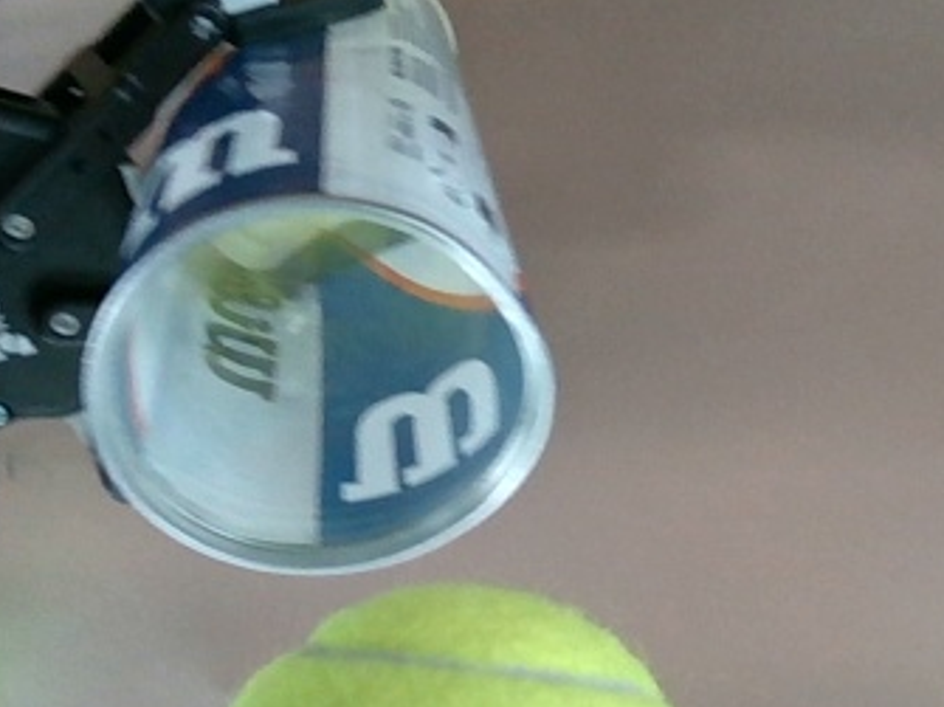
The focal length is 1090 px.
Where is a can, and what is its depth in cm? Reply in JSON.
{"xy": [317, 364], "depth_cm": 22.4}
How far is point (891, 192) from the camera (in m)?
0.381
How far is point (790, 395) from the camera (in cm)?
43.7
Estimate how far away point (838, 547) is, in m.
0.477
